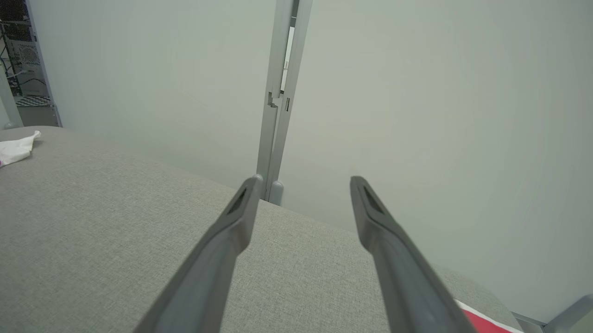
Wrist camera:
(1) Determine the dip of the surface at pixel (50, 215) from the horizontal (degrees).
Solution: 0
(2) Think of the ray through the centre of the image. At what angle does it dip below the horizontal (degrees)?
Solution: 26
